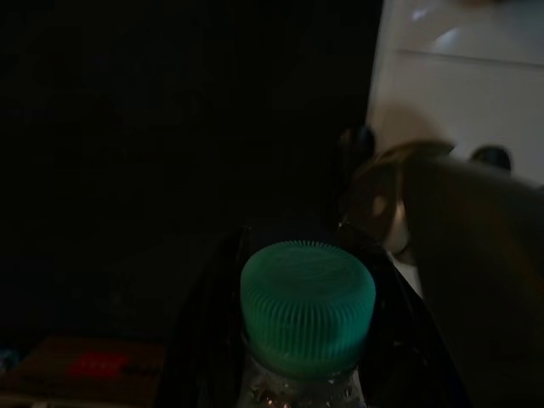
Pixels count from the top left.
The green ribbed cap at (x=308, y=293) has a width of 1.0 inches.
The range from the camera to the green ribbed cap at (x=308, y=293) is 2.6 inches.
